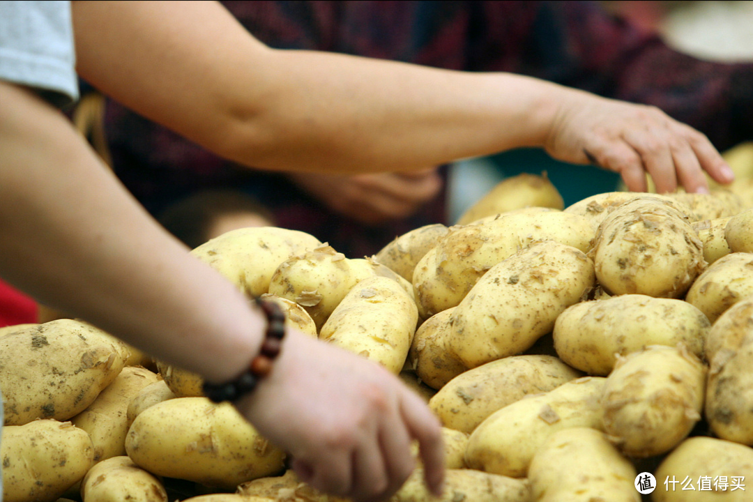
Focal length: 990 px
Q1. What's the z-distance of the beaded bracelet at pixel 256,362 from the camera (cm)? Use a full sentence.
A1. The beaded bracelet at pixel 256,362 appears at a camera distance of 56.4 centimetres.

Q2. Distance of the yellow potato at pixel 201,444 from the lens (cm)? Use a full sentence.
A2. The range from the camera to the yellow potato at pixel 201,444 is 74.5 centimetres.

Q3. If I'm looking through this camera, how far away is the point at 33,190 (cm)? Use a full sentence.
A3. The distance from the camera to the point at 33,190 is 53.7 centimetres.

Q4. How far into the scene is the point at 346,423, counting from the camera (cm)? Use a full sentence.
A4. Seen from the camera, the point at 346,423 lies at a depth of 57.1 centimetres.

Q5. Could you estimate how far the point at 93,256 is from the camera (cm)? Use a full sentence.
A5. From the viewpoint of this photo, the point at 93,256 is 54.4 centimetres away.

